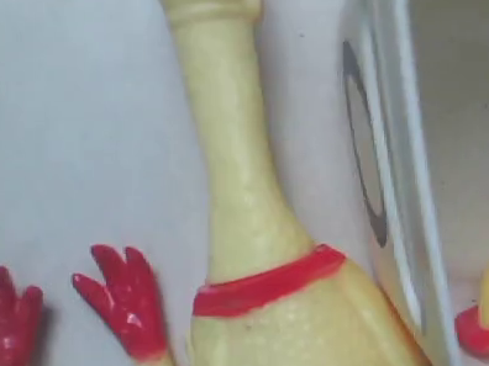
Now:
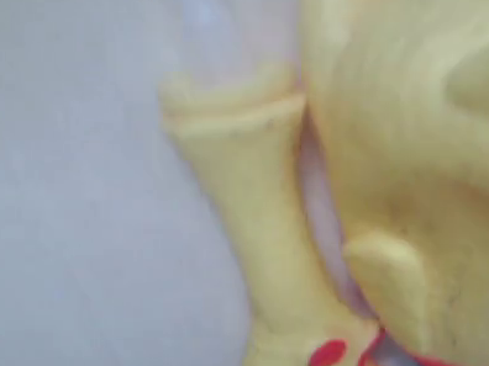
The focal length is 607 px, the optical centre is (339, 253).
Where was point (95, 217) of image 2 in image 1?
out of view
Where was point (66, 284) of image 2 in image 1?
out of view
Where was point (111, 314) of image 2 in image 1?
out of view
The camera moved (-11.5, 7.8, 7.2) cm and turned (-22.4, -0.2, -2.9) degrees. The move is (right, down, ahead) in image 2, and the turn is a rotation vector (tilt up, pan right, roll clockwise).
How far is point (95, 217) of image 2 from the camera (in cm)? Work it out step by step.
Match in image 1: out of view, so can't triangulate
Depth ≈ 20.1 cm
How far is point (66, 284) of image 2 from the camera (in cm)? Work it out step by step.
Match in image 1: out of view, so can't triangulate
Depth ≈ 21.1 cm
